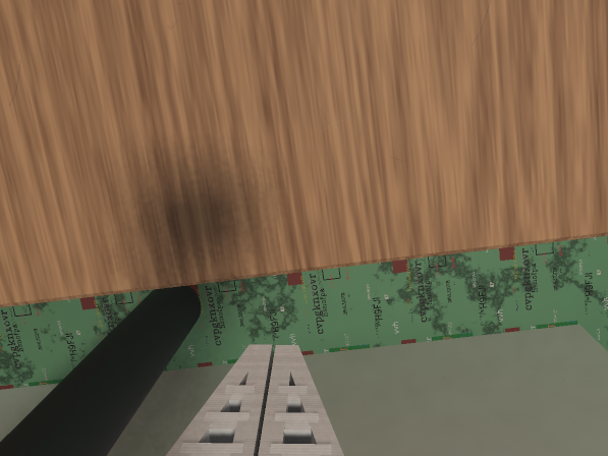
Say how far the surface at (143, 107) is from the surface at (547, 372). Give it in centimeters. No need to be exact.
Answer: 77 cm
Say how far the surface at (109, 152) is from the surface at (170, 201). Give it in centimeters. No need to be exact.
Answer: 3 cm
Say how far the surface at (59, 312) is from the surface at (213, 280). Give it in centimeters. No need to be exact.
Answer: 88 cm
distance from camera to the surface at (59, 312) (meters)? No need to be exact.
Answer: 1.03 m
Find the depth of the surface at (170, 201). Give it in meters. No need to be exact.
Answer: 0.23 m
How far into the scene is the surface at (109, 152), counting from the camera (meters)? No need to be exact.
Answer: 0.23 m
